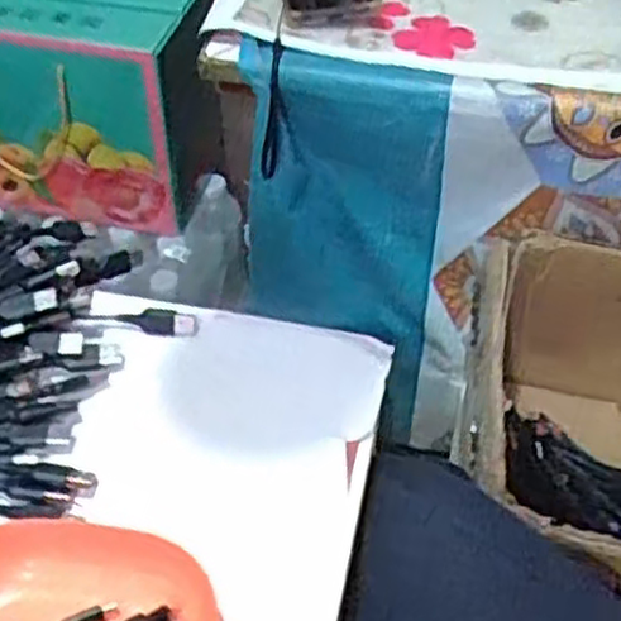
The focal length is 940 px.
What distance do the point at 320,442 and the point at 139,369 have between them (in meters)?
0.12

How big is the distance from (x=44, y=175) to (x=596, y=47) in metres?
0.59

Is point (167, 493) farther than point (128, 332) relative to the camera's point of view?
No

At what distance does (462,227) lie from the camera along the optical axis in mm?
819

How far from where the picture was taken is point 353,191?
0.81 metres

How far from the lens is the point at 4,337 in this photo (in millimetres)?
512

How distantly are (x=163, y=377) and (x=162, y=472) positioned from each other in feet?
0.20

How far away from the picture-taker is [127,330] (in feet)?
1.82

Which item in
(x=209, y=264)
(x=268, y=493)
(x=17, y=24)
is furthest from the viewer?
(x=209, y=264)

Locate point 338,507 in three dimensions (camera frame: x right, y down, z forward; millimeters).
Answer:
(14, 99, 477)

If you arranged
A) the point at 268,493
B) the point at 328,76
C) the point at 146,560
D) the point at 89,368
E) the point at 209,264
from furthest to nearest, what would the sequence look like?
the point at 209,264, the point at 328,76, the point at 89,368, the point at 268,493, the point at 146,560

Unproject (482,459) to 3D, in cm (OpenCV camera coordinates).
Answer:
(11.8, 10.2, 65.3)

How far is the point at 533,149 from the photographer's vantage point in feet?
2.41

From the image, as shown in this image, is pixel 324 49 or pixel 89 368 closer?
pixel 89 368

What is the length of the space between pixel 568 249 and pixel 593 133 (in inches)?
4.13

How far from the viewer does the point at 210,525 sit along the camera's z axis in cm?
47.5

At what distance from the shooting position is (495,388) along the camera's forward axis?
652 mm

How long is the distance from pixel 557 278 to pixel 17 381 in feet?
1.53

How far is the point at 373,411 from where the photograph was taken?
51.2cm

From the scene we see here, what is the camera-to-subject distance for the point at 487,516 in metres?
0.54

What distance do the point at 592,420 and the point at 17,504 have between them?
1.906ft

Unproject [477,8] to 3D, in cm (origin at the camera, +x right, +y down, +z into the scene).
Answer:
(14.3, -25.8, 78.9)

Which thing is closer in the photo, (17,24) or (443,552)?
(443,552)
